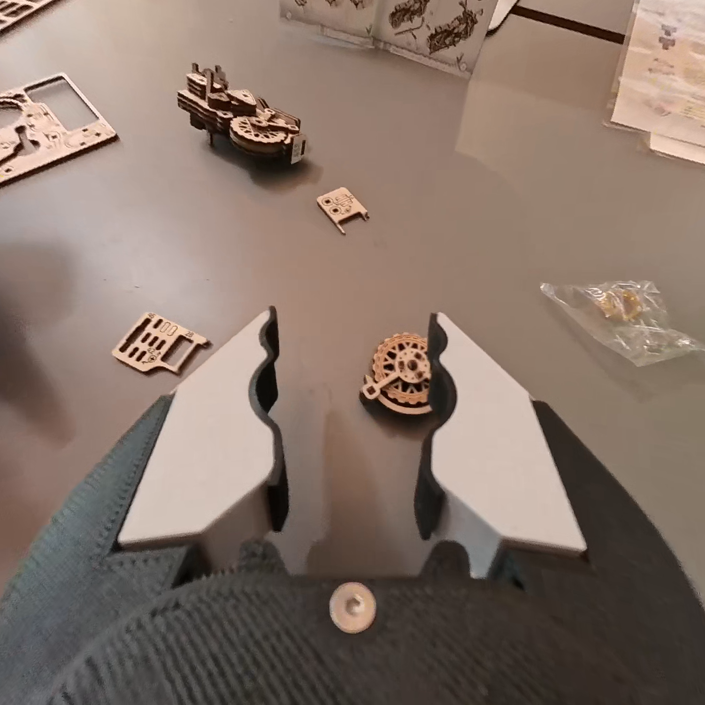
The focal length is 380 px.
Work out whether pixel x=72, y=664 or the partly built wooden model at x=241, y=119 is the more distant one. partly built wooden model at x=241, y=119
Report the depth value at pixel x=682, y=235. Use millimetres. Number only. 232
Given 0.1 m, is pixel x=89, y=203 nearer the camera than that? no
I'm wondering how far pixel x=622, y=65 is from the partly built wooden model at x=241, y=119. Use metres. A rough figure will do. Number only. 0.33
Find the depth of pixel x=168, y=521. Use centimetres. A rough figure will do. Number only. 6
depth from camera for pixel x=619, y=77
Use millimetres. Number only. 309
